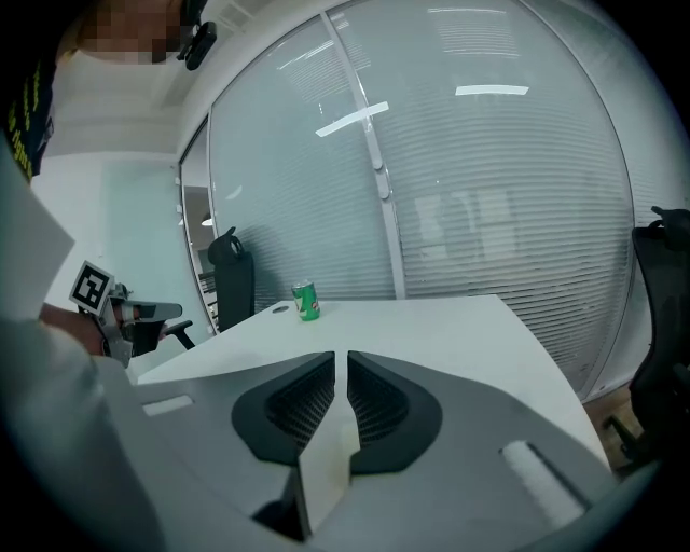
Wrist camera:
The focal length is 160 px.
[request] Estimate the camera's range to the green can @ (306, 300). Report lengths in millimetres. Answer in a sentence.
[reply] The green can @ (306, 300) sits 437 millimetres from the camera.
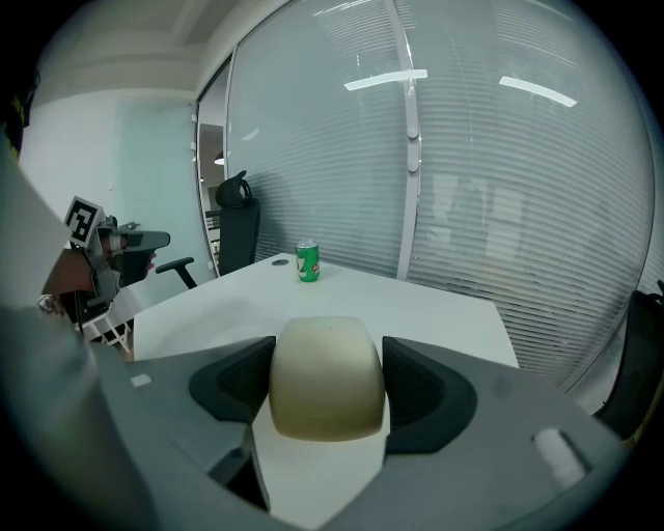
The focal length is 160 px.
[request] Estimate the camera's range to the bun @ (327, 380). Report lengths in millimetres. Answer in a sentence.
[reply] The bun @ (327, 380) sits 60 millimetres from the camera.
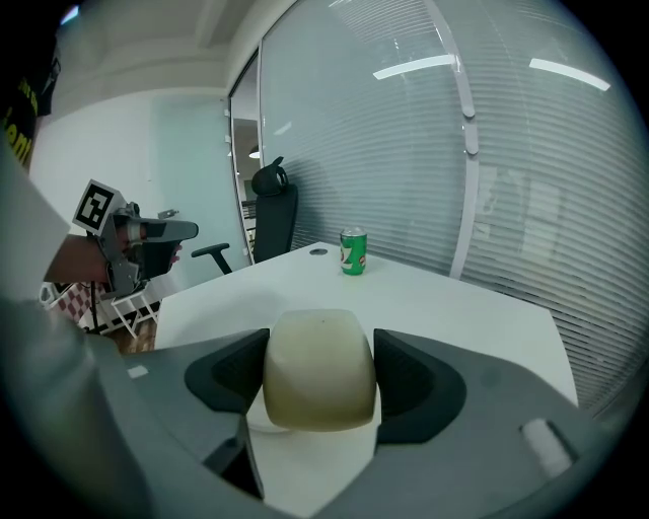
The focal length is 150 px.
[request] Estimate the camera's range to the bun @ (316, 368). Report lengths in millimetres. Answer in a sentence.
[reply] The bun @ (316, 368) sits 61 millimetres from the camera.
